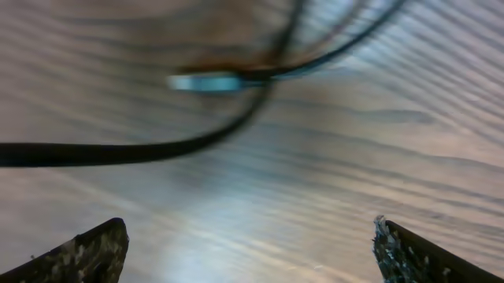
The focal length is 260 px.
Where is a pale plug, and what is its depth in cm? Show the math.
Location: (209, 81)
Opposite edges: (168, 81), (242, 81)
Size in pixels = 242 − 168 = 74 px
True size ≈ 3.6 cm
Depth = focal length × true size ÷ size in pixels = 260 × 3.6 ÷ 74 = 12.6 cm
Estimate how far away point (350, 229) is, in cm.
16.2
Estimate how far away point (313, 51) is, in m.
0.111
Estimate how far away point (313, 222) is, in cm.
16.0
